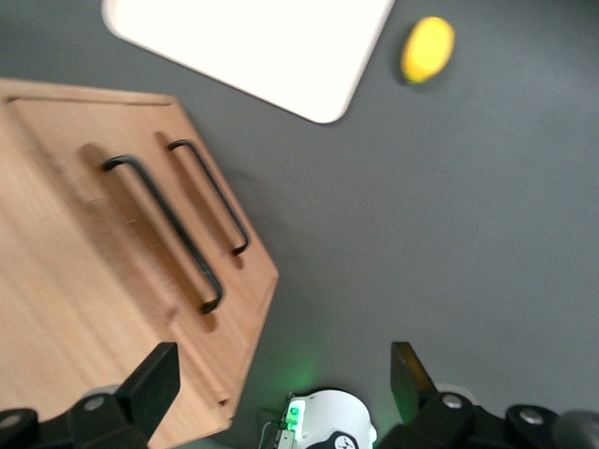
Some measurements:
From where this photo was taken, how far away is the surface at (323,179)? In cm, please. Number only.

58.6

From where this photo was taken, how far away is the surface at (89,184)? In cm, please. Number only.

29.8

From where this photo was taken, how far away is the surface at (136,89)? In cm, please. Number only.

56.7

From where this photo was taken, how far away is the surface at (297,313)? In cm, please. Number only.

67.1

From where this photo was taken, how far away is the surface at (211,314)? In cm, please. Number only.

37.1

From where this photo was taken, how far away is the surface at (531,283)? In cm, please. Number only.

61.1

